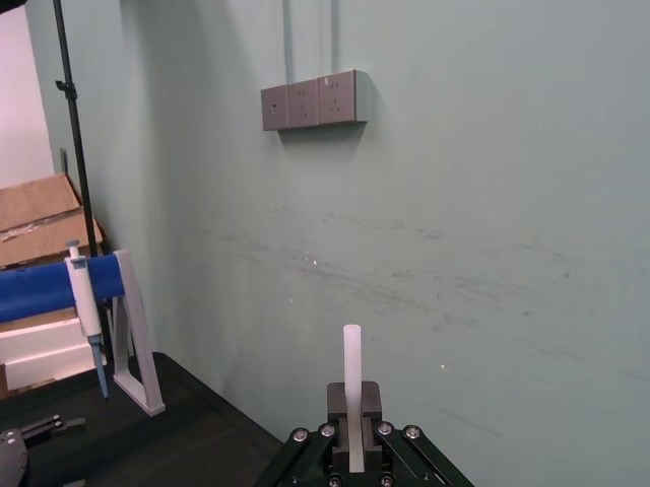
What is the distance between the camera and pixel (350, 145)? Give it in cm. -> 76.3 cm
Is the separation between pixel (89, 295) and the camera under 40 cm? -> no
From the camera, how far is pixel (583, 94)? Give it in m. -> 0.496 m
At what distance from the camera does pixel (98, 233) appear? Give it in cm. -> 177.1 cm
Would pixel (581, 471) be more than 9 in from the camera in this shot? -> yes
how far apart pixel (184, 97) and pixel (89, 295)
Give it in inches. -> 29.9 in
